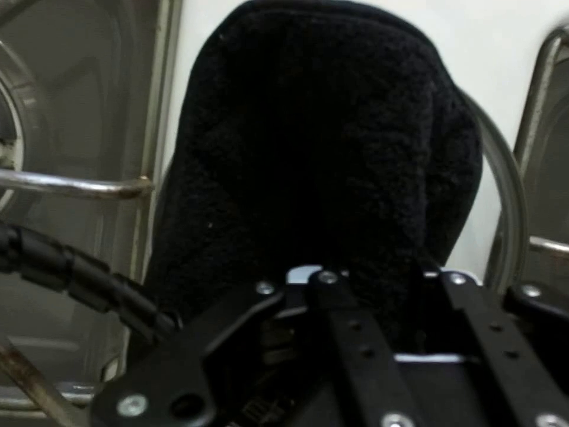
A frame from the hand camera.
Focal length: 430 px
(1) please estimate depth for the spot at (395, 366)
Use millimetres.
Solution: 82
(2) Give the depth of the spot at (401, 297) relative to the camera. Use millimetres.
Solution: 142
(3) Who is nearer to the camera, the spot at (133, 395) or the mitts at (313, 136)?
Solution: spot at (133, 395)
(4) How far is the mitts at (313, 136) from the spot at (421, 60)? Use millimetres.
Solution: 40
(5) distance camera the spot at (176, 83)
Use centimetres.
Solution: 19.2
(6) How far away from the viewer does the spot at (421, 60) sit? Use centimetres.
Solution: 13.2
